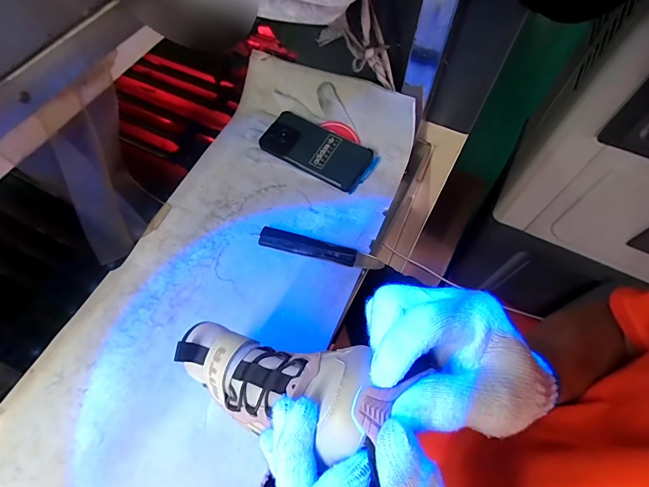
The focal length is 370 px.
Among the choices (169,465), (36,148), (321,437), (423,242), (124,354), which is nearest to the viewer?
(321,437)

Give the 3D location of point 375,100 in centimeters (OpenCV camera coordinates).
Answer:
(7.4, -20.6, 54.2)

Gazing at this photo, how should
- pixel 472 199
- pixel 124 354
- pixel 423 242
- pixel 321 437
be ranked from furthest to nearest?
pixel 472 199 > pixel 423 242 > pixel 124 354 > pixel 321 437

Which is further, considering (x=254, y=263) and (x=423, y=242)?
(x=423, y=242)

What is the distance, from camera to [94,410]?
0.408 metres

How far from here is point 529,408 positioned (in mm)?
230

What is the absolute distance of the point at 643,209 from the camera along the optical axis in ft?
2.081

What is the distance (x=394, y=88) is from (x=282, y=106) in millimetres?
190

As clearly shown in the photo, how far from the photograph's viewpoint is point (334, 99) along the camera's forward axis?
1.903 feet

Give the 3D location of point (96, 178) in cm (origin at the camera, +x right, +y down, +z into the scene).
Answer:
(-25.6, -7.2, 41.5)

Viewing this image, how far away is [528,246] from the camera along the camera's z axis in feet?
2.776

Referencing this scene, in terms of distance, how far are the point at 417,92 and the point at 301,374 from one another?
0.416m

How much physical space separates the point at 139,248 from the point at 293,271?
212mm

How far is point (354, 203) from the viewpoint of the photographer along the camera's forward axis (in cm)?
54.5

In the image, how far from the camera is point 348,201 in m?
0.546

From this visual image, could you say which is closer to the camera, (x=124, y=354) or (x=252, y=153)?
(x=124, y=354)

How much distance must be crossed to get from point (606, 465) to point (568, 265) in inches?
28.02

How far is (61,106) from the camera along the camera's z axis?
34.4 centimetres

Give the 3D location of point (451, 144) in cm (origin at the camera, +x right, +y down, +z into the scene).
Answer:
(20.3, -15.8, 60.5)

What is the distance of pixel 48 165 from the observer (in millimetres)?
359

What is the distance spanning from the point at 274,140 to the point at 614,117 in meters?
0.492

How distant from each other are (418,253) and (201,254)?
0.656m

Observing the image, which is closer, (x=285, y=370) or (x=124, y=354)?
(x=285, y=370)
